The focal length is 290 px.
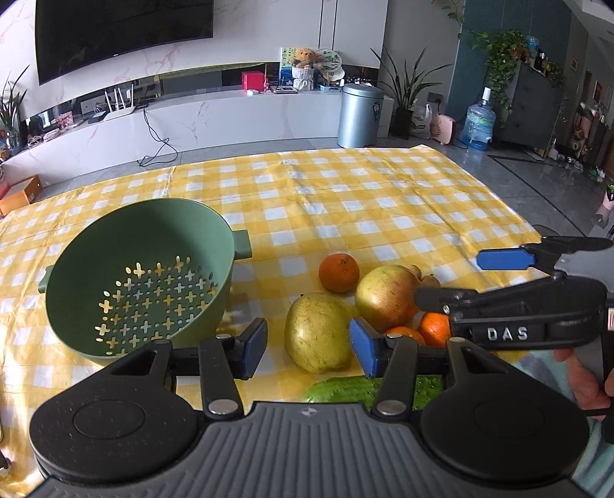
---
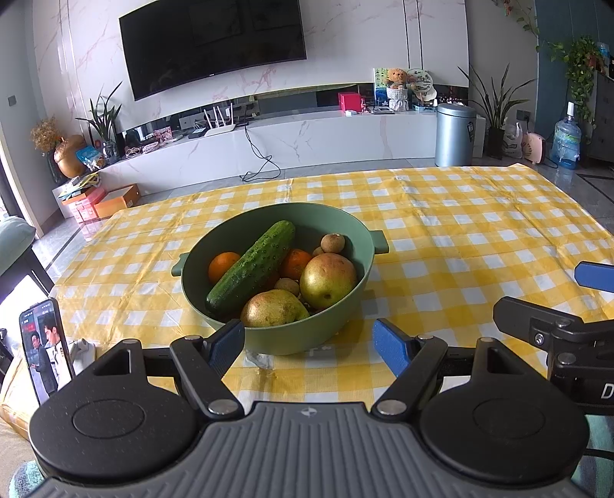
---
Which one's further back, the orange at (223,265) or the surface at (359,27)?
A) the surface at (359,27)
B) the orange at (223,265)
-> A) the surface at (359,27)
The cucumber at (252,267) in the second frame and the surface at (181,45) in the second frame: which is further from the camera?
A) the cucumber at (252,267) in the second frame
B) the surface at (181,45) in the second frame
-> B) the surface at (181,45) in the second frame
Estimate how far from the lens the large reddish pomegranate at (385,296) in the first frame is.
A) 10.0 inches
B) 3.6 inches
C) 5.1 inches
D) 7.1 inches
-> A) 10.0 inches
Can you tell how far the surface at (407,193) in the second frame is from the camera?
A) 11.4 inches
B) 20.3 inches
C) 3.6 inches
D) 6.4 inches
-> B) 20.3 inches
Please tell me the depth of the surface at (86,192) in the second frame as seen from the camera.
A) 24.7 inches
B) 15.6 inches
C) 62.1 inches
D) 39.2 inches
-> C) 62.1 inches
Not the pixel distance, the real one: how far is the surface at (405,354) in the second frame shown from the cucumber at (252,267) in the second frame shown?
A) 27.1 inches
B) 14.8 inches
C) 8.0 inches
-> C) 8.0 inches
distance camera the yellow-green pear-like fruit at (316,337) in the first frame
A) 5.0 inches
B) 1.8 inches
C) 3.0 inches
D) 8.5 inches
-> D) 8.5 inches
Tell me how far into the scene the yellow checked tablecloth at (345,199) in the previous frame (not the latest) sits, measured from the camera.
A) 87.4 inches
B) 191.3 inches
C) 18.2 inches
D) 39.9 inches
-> C) 18.2 inches
